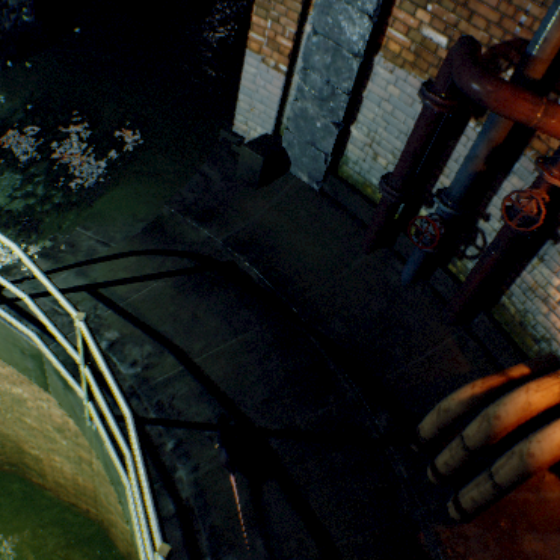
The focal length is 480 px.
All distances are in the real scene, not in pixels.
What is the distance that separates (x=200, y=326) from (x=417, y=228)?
235cm

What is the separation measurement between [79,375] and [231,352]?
48.8 inches

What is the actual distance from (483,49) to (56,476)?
7751mm

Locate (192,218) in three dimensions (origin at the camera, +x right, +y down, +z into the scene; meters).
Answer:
(-0.94, -0.69, 5.54)

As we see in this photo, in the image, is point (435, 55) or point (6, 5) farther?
point (6, 5)

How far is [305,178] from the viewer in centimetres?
584

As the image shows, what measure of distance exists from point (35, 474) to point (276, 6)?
7438 mm

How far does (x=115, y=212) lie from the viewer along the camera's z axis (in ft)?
18.4

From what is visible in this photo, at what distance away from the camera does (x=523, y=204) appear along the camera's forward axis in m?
3.55

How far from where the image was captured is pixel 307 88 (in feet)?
17.1

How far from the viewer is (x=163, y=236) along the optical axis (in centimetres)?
541

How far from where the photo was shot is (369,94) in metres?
4.97

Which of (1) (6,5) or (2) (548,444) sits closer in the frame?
(2) (548,444)

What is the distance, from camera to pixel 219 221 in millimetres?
5581

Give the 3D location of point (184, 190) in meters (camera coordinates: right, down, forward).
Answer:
(-1.07, -1.04, 5.80)

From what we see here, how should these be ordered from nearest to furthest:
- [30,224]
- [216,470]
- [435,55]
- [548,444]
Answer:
[548,444], [216,470], [435,55], [30,224]

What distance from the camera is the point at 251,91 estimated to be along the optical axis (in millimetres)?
5965

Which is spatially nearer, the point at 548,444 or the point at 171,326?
the point at 548,444

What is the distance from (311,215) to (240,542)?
3486 millimetres

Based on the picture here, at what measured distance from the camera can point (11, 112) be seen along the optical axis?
6417 millimetres

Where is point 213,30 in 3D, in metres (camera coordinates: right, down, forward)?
(-1.28, -5.03, 9.93)

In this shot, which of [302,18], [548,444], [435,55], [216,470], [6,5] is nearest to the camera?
[548,444]

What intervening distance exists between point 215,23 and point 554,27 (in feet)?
28.0
